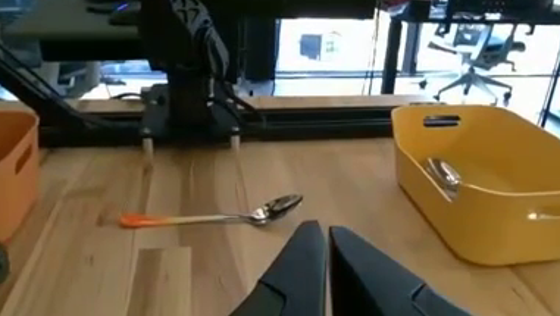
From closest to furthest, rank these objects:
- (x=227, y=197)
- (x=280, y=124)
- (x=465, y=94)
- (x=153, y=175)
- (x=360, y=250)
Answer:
1. (x=360, y=250)
2. (x=227, y=197)
3. (x=153, y=175)
4. (x=280, y=124)
5. (x=465, y=94)

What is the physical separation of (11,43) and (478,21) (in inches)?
80.16

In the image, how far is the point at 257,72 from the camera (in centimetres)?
363.3

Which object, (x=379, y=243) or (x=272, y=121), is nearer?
(x=379, y=243)

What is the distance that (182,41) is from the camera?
0.54 meters

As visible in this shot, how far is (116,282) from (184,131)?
10.54 inches

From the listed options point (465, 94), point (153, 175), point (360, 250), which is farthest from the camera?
point (465, 94)

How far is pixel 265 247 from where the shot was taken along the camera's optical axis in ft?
1.37

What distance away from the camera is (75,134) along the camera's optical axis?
1.943 feet

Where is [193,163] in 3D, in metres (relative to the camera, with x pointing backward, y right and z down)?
(-0.564, -0.102, 0.007)

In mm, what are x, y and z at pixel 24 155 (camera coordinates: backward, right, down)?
(-426, -227, -3)

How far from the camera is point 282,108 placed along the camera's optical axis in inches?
28.72

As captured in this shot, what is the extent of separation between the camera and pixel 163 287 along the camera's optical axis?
0.37m

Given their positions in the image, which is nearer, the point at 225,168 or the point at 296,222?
the point at 296,222

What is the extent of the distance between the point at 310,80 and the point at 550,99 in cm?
165.1

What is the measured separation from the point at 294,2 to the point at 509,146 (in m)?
0.59

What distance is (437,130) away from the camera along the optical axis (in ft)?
1.79

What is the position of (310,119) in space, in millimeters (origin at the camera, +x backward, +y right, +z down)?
(-682, 44, -55)

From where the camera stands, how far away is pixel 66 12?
1044 mm

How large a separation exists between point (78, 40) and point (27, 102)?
38.1 cm

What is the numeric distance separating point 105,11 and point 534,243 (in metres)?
0.98

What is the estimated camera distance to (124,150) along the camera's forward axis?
1.929ft

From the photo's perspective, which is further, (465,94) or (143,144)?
(465,94)
